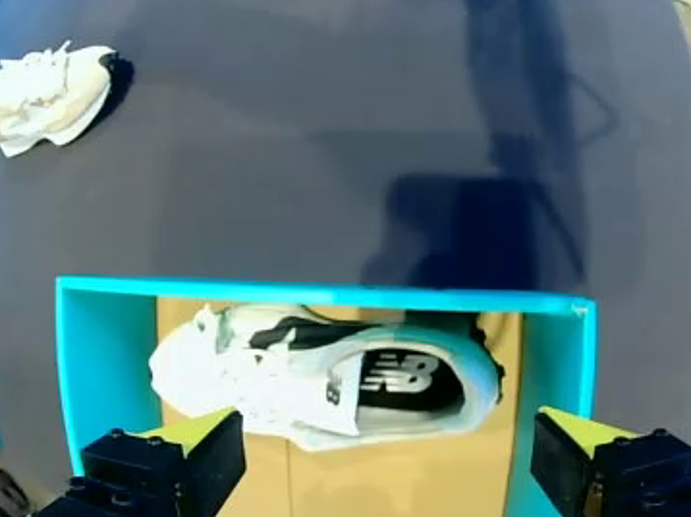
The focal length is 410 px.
Query: If I drew a straight line from the spot at (134, 66) to the spot at (670, 411), how long would it be? Use cm.
Result: 73.2 cm
Query: please estimate depth for the spot at (134, 66)
Use cm.
Result: 43.0 cm
Query: From where the camera sits, does the spot at (412, 303) lie nearer than the spot at (288, 193)?
Result: yes
Query: How far does the camera sit from the spot at (469, 435)? Use cm.
Result: 33.0 cm
Query: As seen in the photo, which lies farther from the camera: the spot at (251, 37) or the spot at (670, 411)?
Result: the spot at (251, 37)
Query: please estimate depth for the spot at (307, 2)
Use cm.
Result: 39.2 cm
